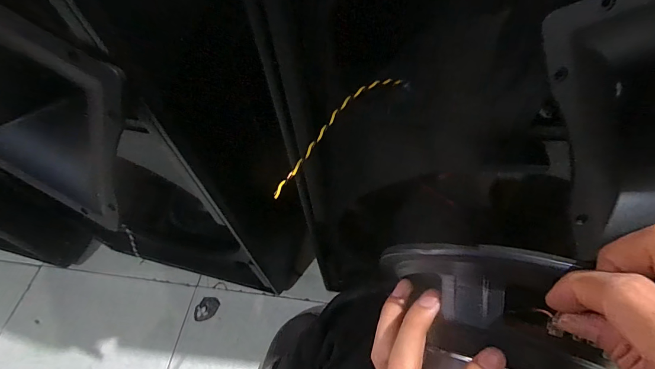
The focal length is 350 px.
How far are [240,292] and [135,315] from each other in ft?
0.718

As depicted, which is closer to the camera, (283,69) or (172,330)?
(283,69)

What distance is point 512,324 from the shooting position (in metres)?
0.197

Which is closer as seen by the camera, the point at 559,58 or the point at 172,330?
the point at 559,58

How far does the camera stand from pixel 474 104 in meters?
0.344

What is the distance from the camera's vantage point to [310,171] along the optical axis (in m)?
0.380

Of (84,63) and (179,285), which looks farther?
(179,285)

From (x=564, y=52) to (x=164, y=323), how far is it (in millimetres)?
787

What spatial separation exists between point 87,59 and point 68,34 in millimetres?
19

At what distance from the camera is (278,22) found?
23.6 cm

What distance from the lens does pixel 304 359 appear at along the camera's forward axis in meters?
0.350

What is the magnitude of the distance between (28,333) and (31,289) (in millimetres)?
97

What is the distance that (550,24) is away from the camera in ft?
0.712

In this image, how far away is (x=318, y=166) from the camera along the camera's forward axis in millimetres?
378

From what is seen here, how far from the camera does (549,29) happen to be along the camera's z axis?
218 mm

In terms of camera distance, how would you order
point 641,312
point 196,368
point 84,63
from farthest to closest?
point 196,368
point 84,63
point 641,312

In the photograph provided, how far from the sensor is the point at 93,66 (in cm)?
24.9

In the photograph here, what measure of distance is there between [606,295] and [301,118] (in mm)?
236

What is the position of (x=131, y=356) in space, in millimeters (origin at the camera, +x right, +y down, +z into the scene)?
(-384, 335, 684)

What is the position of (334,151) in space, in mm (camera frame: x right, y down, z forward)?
(7, -35, 373)

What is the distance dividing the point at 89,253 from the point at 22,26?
0.707m

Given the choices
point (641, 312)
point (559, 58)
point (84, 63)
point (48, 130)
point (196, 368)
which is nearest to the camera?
point (641, 312)

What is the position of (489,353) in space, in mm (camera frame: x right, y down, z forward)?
(80, 83, 173)
